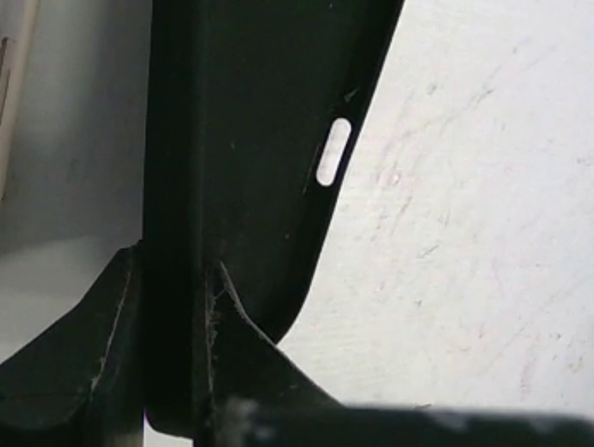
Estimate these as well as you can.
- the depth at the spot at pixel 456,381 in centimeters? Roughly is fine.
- 31 cm.
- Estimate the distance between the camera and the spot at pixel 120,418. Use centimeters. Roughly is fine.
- 9 cm.
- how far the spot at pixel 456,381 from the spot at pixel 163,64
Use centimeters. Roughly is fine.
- 23 cm.
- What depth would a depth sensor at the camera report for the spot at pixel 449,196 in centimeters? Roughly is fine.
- 23 cm.
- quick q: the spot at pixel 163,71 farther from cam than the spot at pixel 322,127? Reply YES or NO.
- NO.
